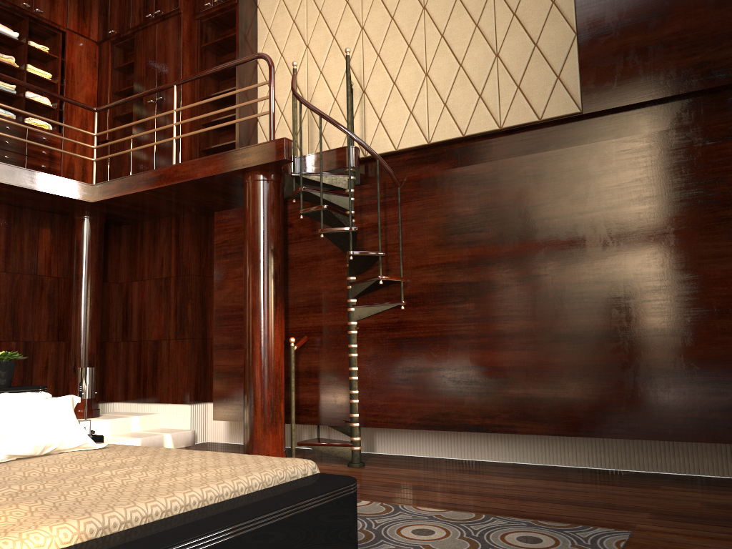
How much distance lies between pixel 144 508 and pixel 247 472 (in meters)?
0.51

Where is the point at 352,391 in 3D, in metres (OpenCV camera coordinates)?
(-0.10, 0.85, 4.61)

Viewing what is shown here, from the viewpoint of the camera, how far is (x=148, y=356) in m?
6.26

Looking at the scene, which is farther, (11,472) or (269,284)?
(269,284)

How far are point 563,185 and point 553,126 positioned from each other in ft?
3.05

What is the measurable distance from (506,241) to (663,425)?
1.43 m

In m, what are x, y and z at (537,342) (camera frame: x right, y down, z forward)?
(1.08, 0.43, 3.98)

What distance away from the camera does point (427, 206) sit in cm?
447

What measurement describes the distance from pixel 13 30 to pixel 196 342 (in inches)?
143

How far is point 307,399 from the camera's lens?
15.9 ft

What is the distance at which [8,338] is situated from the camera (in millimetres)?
5581

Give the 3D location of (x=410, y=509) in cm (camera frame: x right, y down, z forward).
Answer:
(23, 120, 325)

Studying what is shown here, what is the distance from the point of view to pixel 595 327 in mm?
3804

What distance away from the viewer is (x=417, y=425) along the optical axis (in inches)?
171

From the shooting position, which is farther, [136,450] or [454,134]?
[454,134]

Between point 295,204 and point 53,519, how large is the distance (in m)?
3.61

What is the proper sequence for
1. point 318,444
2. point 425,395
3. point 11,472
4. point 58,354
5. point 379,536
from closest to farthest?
point 11,472 < point 379,536 < point 425,395 < point 318,444 < point 58,354

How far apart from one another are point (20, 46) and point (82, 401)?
11.5 feet

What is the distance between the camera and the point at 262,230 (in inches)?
188

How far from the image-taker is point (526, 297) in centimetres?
404

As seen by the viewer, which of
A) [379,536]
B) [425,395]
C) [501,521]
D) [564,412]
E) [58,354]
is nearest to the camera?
[379,536]

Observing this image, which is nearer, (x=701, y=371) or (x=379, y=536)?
(x=379, y=536)

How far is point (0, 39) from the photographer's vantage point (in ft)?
20.0
